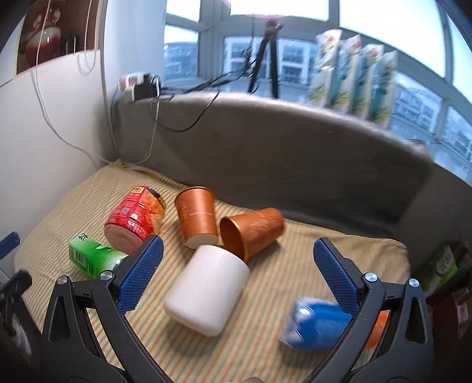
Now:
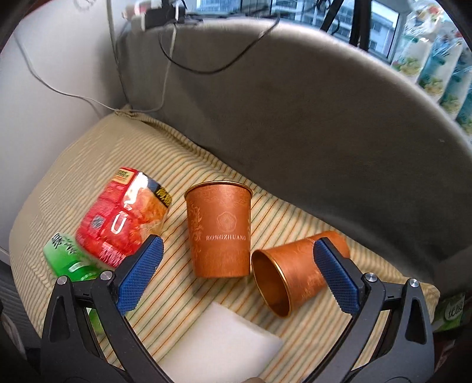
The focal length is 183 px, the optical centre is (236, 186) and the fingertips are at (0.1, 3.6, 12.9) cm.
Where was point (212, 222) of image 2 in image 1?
[193, 207]
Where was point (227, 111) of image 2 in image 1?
[194, 154]
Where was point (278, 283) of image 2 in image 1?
[236, 240]
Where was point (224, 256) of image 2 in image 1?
[202, 222]
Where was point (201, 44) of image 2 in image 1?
[174, 112]
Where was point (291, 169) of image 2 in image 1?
[239, 184]
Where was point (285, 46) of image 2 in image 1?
[225, 108]
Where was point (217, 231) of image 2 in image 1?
[196, 210]
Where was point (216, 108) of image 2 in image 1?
[187, 153]
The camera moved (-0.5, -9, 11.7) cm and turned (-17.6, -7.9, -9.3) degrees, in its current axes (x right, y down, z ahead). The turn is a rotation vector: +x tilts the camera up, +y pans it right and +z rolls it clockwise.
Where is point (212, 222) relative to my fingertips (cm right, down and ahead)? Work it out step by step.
Same point in image 1: (193, 207)
Lens distortion: small
Without the rotation = (193, 207) rotated by (17.6, 7.9, 9.3) degrees = (220, 145)
Disparity in y = 145 - 222 = -77 px
Pixels from centre = 145 - 186 = -41 px
Depth = (focal length * move down - pixels from centre * move ahead) / disparity = (183 * (-9) - (-41) * 11.7) / (-77) = (-1647 - (-479.7)) / (-77) = -1167.3 / (-77) = 15.2 cm
Right of the camera: about -2.1 cm
Down from the camera: about 3.1 cm
From the fingertips = (right, down, depth) - fingertips = (-2.1, 3.1, 15.2) - (0.1, 3.6, 12.9) = (-2.2, -0.5, 2.3) cm
Between the fingers? no
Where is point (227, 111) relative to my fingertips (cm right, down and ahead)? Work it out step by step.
Same point in image 1: (194, 154)
Lens distortion: too large to triangulate
Estimated depth: about 23.6 cm
Right of the camera: about -1.3 cm
Down from the camera: about -10.4 cm
From the fingertips = (right, down, depth) - fingertips = (-1.3, -10.4, 23.6) - (0.1, 3.6, 12.9) = (-1.4, -14.0, 10.7) cm
Between the fingers? no
